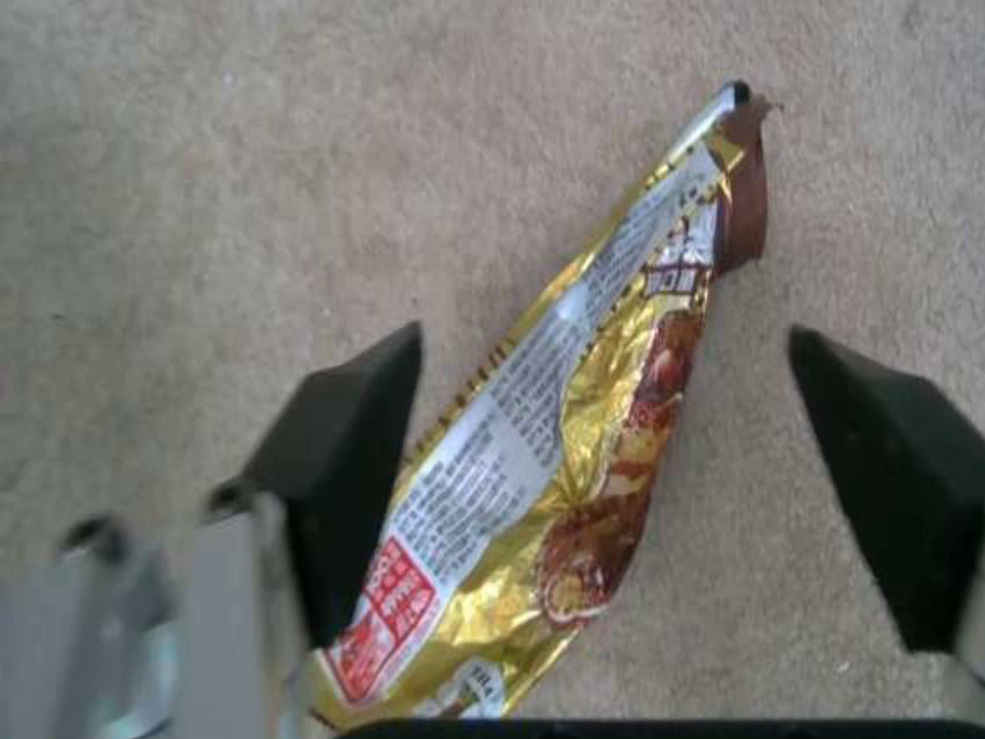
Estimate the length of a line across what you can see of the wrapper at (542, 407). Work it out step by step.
Actual size ≈ 6.5 cm
Opposite edges: (473, 375), (659, 462)
Size in the image = √((659 − 473)² + (462 − 375)²) = 205 px
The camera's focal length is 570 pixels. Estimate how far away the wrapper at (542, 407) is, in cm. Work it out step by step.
Distance = focal length × actual size ÷ size in the image = 570 × 6.5 ÷ 205 = 18.1 cm
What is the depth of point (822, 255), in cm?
21.5
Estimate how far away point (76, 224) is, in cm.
21.8
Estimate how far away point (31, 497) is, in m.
0.203
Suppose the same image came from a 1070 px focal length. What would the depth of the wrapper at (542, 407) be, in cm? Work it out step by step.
Distance = focal length × actual size ÷ size in the image = 1070 × 6.5 ÷ 205 = 33.9 cm
